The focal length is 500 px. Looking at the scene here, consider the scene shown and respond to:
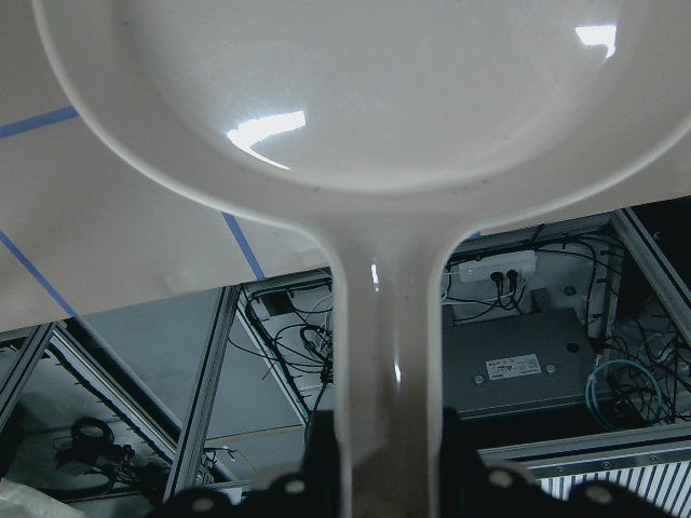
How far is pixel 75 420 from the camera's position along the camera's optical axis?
1.880 metres

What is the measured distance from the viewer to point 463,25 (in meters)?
0.195

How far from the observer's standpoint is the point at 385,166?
20.7cm

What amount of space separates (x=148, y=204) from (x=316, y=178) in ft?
1.094

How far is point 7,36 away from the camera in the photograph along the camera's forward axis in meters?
0.383

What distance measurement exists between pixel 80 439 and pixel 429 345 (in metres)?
2.154

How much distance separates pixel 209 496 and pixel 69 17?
160 mm

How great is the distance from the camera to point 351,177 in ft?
0.677

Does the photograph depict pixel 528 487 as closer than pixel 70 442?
Yes

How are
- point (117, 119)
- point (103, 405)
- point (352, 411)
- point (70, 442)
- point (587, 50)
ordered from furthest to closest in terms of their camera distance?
1. point (70, 442)
2. point (103, 405)
3. point (587, 50)
4. point (117, 119)
5. point (352, 411)

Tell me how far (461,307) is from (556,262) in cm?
29.2

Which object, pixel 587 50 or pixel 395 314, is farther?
pixel 587 50

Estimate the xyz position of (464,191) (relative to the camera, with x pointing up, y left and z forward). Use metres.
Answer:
(0.026, -0.045, 0.191)

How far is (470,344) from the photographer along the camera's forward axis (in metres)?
1.408

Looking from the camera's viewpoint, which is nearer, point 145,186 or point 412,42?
point 412,42

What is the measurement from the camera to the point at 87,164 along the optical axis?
0.458 meters

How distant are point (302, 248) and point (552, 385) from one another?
97.3cm

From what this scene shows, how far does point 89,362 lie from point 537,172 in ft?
5.988

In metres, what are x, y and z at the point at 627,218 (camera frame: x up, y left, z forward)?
(0.107, -0.708, 1.260)

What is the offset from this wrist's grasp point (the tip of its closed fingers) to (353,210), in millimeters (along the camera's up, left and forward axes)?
(75, 10, 12)

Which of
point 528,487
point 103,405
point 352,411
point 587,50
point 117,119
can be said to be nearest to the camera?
point 528,487

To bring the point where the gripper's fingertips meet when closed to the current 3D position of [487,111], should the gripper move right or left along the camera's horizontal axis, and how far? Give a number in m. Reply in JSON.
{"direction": "right", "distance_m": 0.044}

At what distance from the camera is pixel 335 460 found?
0.420 feet

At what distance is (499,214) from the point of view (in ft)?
0.526

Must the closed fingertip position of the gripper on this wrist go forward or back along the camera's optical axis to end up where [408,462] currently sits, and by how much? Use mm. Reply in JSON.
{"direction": "back", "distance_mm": 27}

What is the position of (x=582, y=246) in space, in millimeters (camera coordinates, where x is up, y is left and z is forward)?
(39, -643, 1367)

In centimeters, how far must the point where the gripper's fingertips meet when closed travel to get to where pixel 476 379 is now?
123.4
